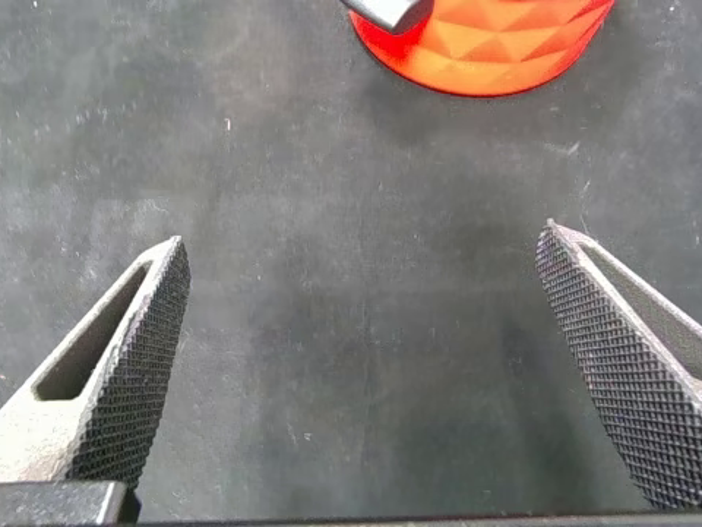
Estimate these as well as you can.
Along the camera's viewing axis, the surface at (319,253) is 204 mm out.
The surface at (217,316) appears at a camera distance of 191 mm.
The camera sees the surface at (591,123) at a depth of 239 mm.
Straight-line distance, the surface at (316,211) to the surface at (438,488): 121 mm.
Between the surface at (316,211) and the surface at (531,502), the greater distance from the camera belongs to the surface at (316,211).
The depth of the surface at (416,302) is 199 mm.
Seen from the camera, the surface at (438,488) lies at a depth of 175 mm.
